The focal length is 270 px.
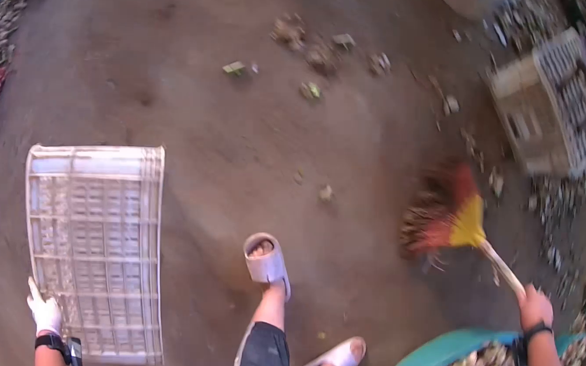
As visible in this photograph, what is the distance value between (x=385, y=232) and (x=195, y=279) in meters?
0.617

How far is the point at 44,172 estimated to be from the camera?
12.97 inches

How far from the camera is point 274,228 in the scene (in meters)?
0.760

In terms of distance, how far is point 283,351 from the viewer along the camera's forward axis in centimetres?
50.9

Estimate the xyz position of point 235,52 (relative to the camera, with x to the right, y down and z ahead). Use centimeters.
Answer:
(-15.8, -40.0, 74.0)

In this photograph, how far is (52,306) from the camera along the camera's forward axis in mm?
307

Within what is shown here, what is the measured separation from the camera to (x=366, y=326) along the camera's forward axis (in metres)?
0.798

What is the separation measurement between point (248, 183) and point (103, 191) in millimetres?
418

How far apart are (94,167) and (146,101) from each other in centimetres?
45.1

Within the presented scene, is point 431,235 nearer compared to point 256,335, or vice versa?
point 256,335

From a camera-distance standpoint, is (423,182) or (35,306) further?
(423,182)

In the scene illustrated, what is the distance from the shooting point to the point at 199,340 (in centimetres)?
80.5

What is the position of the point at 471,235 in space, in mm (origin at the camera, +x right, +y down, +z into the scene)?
(490, 125, 600)

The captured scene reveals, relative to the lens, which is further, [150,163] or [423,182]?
[423,182]

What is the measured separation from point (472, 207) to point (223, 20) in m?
0.929

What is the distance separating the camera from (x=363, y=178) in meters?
0.759

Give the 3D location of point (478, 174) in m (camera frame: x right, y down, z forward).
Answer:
(0.632, -0.042, 0.746)

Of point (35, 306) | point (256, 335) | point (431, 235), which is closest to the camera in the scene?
point (35, 306)

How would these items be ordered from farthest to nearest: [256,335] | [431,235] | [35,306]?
[431,235] → [256,335] → [35,306]

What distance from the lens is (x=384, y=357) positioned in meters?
0.811

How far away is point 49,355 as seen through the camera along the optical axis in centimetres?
22.1

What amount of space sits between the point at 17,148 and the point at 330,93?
1.354 m

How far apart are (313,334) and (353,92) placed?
0.770 meters
